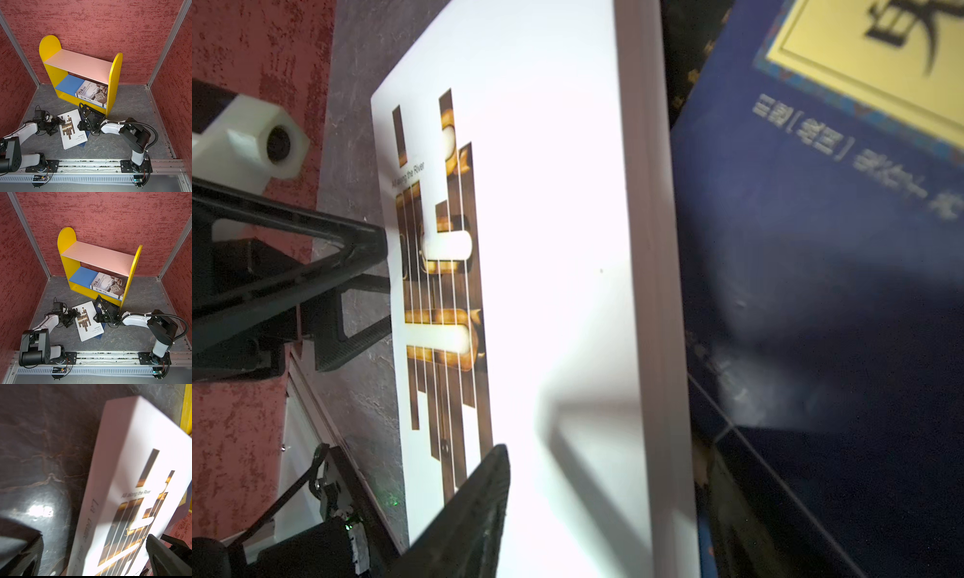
The cover at x=546, y=250: still ahead of the fingertips after they advance 2.3 inches in the direction they face?
A: Yes
B: No
B

You're looking through the wrist camera. How would you move to aim straight at the cover at x=546, y=250?
A: left by 0.6 inches, up by 2.0 inches
B: left by 0.6 inches, down by 2.0 inches
A

Is the navy book at x=847, y=299 within a radius of 1 inch around the gripper fingertips?
A: Yes
B: No
B

